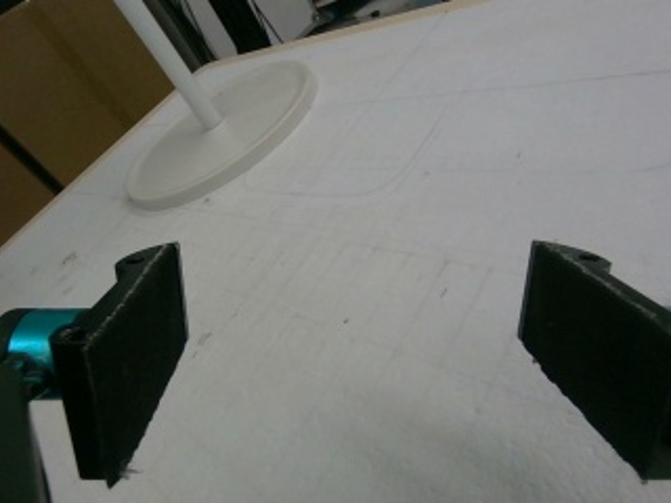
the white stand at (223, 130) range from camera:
16 inches
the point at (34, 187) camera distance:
66 inches
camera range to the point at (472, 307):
7 inches
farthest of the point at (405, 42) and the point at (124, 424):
the point at (405, 42)
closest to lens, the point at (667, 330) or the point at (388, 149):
the point at (667, 330)
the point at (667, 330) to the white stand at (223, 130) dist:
16 inches
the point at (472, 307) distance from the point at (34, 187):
76 inches
